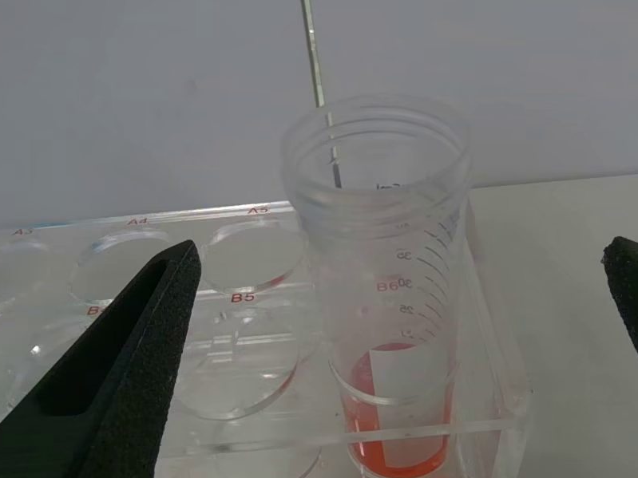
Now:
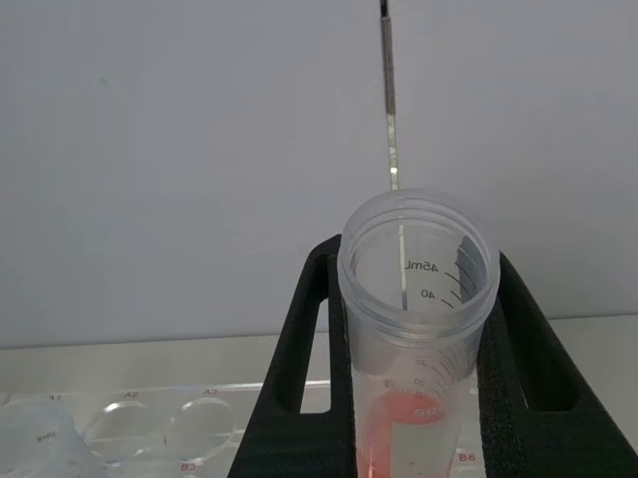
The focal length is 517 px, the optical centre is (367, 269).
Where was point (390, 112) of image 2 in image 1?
out of view
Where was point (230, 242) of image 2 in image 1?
[100, 75]
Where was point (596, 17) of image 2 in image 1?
out of view
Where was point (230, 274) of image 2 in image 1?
[109, 126]
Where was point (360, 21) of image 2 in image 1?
out of view
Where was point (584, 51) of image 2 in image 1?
out of view
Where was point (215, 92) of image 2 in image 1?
out of view
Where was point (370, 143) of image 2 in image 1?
out of view
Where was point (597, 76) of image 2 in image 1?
out of view
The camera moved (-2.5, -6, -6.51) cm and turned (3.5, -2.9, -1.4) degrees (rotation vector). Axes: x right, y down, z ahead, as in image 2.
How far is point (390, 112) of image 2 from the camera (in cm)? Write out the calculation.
Match in image 1: out of view, so can't triangulate
Depth ≈ 25.0 cm
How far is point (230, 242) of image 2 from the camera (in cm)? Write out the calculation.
Match in image 1: (100, 75)
Lens distortion: small
Without the rotation = (100, 75) rotated by (-3.5, 2.9, 1.4) degrees = (142, 109)
Disparity in y = 109 − 242 = -133 px
Pixels from centre = 109 − 269 = -160 px
Depth = (focal length × move down − pixels from centre × move ahead) / disparity = (517 × (-6) − (-160) × (-6.51)) / (-133) = (-3102 − 1041.6) / (-133) = -4143.6 / (-133) = 31.2 cm
